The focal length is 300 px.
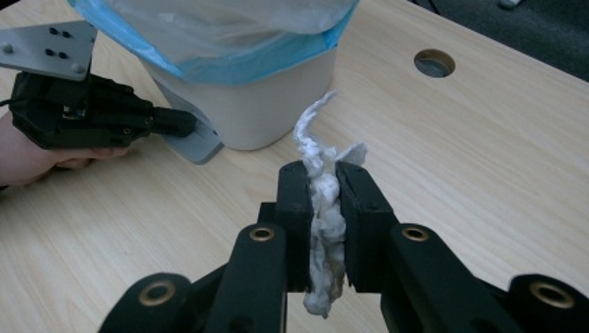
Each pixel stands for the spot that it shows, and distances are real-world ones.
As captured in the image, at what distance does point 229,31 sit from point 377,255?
151 mm

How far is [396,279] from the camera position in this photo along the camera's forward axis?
7.1 cm

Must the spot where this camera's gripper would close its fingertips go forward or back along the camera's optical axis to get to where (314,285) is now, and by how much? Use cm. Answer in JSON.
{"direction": "back", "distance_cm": 2.6}

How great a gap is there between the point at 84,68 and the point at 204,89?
0.273 ft

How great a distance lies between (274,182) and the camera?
305 mm

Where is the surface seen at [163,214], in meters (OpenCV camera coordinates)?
(-0.128, 0.047, 0.295)

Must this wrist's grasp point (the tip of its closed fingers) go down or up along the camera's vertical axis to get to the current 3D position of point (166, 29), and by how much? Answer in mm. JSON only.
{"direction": "up", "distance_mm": 82}

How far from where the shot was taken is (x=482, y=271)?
0.26 meters

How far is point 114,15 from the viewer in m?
0.18

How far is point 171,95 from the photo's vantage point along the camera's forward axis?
31.1cm

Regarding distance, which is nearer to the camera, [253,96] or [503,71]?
[253,96]

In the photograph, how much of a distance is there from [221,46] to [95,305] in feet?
0.80

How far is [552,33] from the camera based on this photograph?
127.7cm

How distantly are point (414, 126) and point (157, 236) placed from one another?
28.7 centimetres

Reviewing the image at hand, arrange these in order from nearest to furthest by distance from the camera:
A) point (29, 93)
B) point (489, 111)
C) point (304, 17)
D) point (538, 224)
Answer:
point (304, 17), point (29, 93), point (538, 224), point (489, 111)

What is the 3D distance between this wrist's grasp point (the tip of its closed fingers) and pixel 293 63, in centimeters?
13.3

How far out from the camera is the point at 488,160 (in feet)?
1.01

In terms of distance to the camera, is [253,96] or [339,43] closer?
[253,96]

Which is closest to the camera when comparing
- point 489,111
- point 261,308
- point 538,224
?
point 261,308

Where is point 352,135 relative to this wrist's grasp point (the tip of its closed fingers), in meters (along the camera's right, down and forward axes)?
(0.054, -0.040, 0.216)

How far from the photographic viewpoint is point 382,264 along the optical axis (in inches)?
3.10

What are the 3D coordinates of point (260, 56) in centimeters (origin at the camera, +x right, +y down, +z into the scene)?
(-2.2, -7.3, 19.9)

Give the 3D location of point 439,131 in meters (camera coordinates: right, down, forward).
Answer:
(0.158, -0.038, 0.326)

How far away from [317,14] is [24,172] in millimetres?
284

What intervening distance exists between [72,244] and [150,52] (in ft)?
0.69

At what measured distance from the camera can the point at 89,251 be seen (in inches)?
11.05
